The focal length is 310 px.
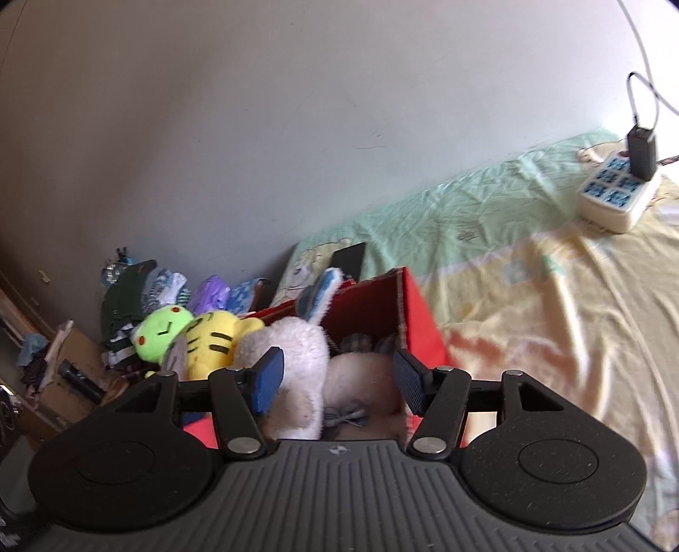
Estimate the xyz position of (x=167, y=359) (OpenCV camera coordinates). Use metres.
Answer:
(-0.163, 0.079, 0.261)

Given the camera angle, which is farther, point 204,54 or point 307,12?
point 204,54

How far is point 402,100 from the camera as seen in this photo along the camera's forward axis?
1.632 feet

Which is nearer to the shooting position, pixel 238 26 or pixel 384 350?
pixel 384 350

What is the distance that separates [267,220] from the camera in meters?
0.72

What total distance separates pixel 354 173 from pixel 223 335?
0.45 meters

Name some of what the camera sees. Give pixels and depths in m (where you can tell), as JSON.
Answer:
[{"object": "dark phone", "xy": [350, 259], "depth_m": 0.543}, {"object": "red cardboard box", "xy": [418, 314]}, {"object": "white rabbit plush", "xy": [297, 353], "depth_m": 0.208}, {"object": "green plush", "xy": [164, 329], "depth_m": 0.522}, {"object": "white power strip", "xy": [615, 195]}]

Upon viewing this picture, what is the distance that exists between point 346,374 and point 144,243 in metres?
0.87

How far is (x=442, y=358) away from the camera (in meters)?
0.29

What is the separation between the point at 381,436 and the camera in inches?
8.09

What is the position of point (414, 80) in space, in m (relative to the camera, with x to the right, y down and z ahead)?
(0.131, -0.342, 0.469)

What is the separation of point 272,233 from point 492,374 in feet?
1.95

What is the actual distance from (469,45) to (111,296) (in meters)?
0.97

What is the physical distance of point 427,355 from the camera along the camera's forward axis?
23.6cm

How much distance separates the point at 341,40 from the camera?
438 millimetres

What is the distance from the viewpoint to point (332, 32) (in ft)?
1.41

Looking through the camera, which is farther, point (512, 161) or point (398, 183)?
point (398, 183)

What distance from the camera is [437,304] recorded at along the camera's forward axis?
1.254ft
